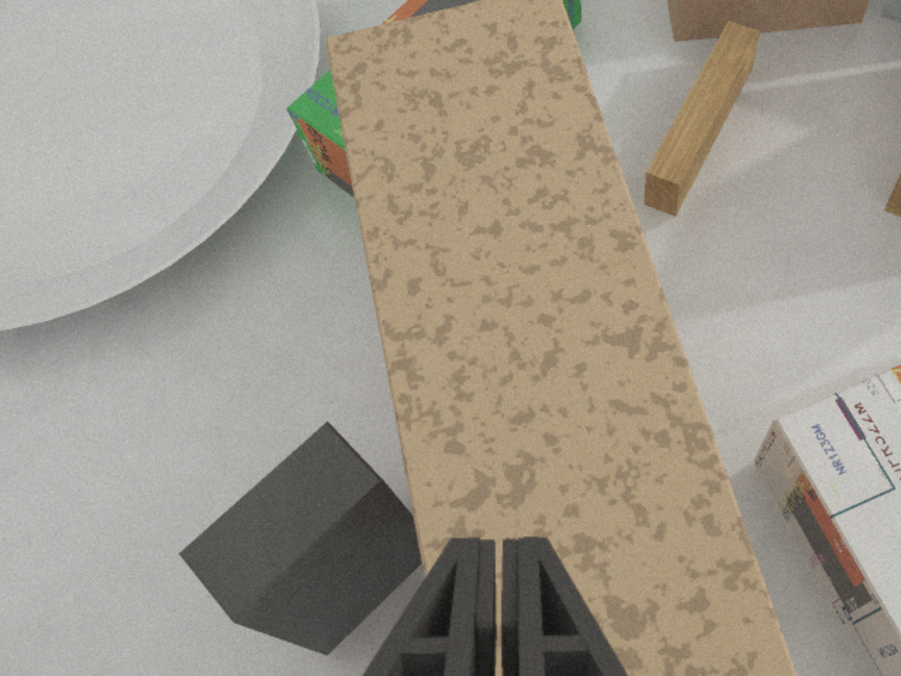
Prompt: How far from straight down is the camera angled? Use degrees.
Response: about 27°

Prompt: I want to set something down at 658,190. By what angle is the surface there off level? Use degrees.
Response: about 90°

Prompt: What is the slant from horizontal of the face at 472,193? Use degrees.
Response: about 0°

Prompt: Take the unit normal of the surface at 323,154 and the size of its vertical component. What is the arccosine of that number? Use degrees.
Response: about 90°

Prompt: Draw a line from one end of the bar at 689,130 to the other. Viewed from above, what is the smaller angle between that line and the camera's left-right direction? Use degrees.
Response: about 61°

